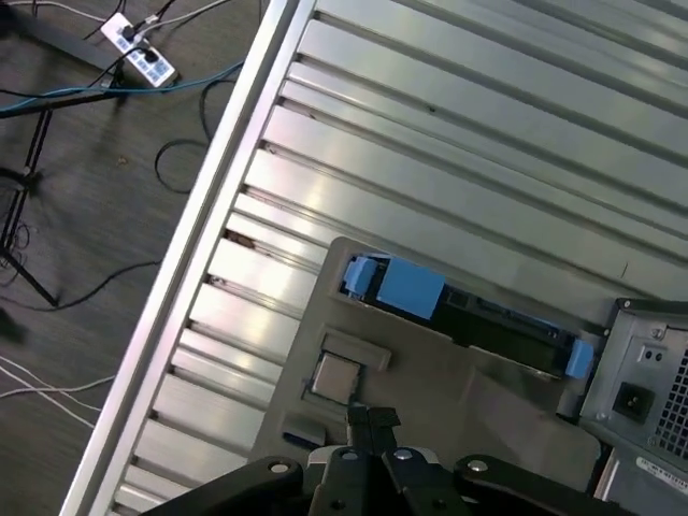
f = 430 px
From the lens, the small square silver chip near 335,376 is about 33.1 centimetres away.
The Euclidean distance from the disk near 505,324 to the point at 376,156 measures 20.4 centimetres.
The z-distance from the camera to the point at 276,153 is 36.0 centimetres.
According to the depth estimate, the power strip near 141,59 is 118.3 centimetres from the camera.
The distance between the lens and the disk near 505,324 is 19.6 centimetres.
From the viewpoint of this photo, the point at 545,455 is 20.3 centimetres away.
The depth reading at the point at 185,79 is 120.9 centimetres.
